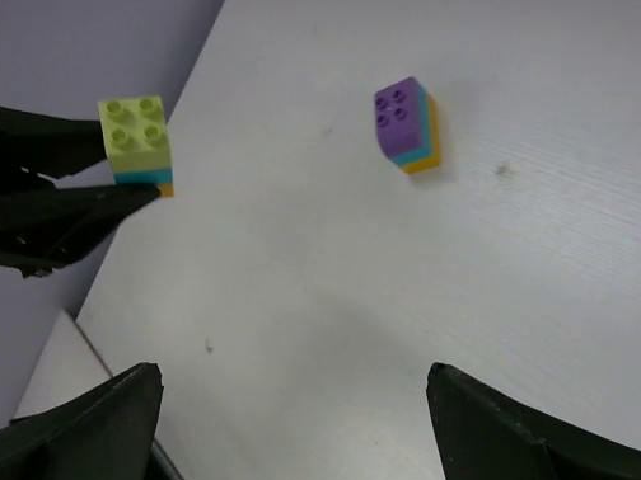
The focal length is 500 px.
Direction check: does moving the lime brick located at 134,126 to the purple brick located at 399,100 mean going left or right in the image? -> right
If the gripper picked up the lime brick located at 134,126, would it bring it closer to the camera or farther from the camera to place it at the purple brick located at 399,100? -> farther
